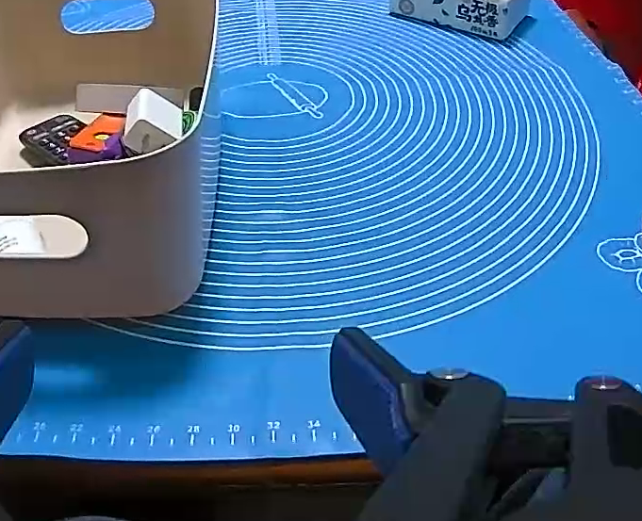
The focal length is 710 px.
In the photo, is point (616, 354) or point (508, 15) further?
point (508, 15)

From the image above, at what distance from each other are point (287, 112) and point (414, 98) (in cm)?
11.4

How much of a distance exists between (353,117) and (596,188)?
20.9 cm

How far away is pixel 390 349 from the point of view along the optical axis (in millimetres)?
396

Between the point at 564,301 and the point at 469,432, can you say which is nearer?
the point at 469,432

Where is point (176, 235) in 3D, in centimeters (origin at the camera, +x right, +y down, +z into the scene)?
(-7.6, -1.3, 36.6)

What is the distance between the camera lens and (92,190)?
32.6 centimetres

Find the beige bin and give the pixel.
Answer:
(35, 214)

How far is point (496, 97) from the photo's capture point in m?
0.606

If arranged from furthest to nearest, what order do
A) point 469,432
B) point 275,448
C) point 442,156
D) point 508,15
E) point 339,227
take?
point 508,15 → point 442,156 → point 339,227 → point 275,448 → point 469,432

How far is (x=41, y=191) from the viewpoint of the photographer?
1.054ft

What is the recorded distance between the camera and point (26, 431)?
34.2 cm

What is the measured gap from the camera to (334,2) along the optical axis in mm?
768

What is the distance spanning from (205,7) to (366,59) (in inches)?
7.07

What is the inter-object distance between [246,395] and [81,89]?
0.332m

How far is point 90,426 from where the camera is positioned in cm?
34.9

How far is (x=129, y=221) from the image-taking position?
0.344 m

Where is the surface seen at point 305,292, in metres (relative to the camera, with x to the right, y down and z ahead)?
(-0.009, 0.019, 0.428)
